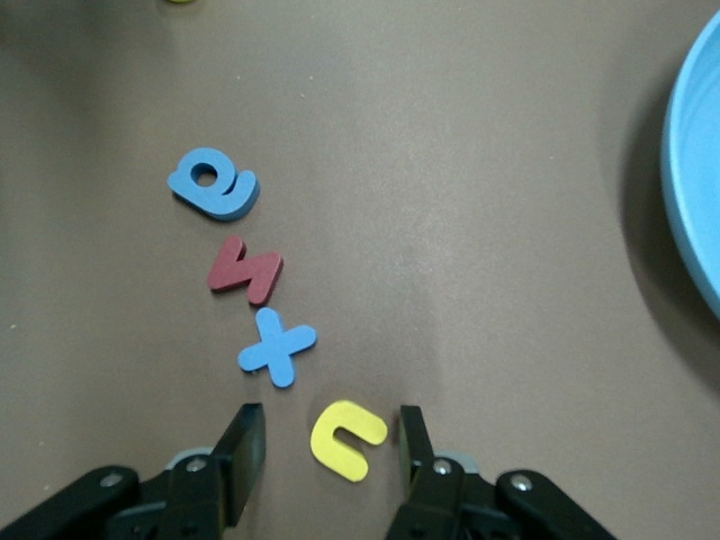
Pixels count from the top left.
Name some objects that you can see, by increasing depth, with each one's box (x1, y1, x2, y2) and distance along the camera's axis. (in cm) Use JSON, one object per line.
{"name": "yellow letter", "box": [310, 400, 388, 483], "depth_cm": 15.4}
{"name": "blue plus-shaped piece", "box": [238, 307, 317, 388], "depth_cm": 16.2}
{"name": "red letter", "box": [208, 236, 284, 306], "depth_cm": 16.8}
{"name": "blue bowl", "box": [662, 12, 720, 318], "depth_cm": 17.7}

